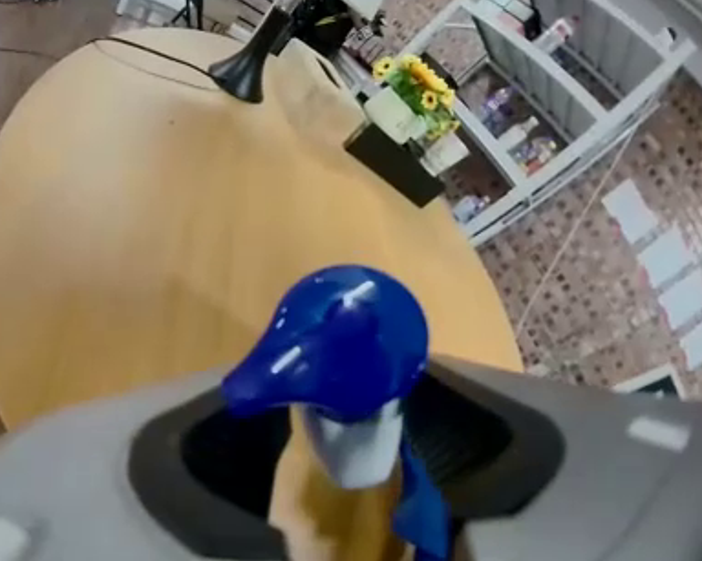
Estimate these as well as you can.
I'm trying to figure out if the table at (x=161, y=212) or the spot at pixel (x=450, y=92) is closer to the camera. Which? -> The table at (x=161, y=212) is in front.
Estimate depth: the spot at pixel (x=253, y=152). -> Around 292 mm.
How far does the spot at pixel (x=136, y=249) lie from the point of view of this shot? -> It's roughly 156 mm from the lens.
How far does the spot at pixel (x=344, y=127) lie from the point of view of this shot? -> Its depth is about 437 mm.
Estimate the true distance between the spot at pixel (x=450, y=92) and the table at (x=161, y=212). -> The distance is about 561 mm.
